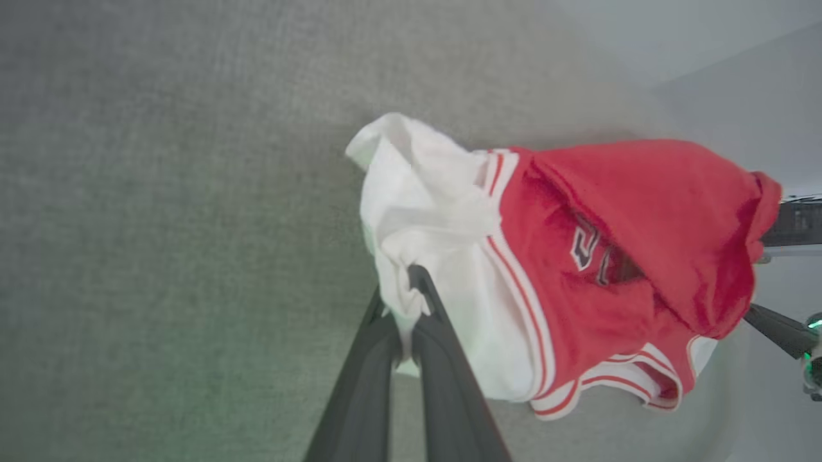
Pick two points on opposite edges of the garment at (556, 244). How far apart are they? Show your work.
True span ≈ 16.1 cm
Opposite edges: (540, 418), (565, 149)
Span in pixels = √((565 - 540)² + (418 - 149)²) = 270 px
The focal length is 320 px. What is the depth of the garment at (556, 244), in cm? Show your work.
Distance = focal length · true span / span in pixels = 320 · 16.1 / 270 = 19.1 cm
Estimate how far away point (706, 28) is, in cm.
45.3
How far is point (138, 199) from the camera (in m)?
0.100
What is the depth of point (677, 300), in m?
0.244
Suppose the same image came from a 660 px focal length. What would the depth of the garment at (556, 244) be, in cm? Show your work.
Distance = focal length · true span / span in pixels = 660 · 16.1 / 270 = 39.4 cm
